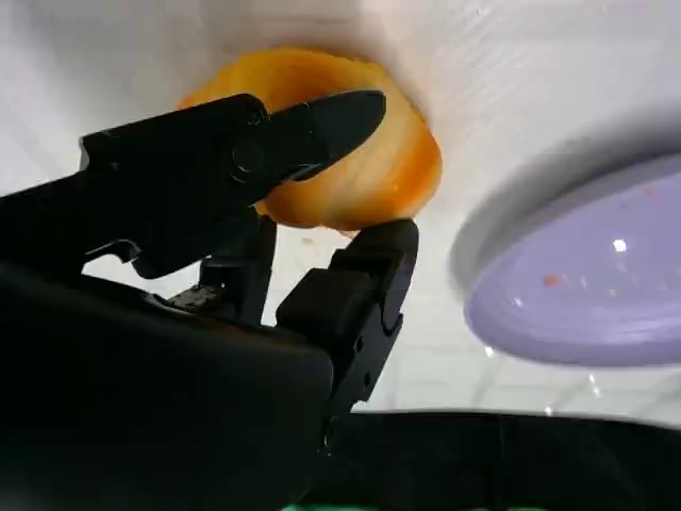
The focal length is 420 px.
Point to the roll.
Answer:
(362, 171)

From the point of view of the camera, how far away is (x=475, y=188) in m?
0.193

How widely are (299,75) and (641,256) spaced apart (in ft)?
0.664

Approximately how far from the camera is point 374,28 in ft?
0.453

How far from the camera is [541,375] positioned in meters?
0.391

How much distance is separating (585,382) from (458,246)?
0.896 ft

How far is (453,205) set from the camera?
20.4 centimetres

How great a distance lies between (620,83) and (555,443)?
720 millimetres

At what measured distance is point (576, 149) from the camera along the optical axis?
170mm

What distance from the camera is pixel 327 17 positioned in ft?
0.448

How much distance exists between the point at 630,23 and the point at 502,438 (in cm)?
71.0

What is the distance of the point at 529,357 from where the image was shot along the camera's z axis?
0.927ft

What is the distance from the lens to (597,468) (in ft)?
2.253

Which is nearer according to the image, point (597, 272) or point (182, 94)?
point (182, 94)

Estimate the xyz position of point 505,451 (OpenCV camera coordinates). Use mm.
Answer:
(275, 321, 690)

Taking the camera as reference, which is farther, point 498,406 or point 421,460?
point 421,460

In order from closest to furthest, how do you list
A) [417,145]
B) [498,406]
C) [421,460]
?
[417,145]
[498,406]
[421,460]

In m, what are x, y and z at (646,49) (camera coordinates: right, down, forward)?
(0.100, -0.069, 0.136)
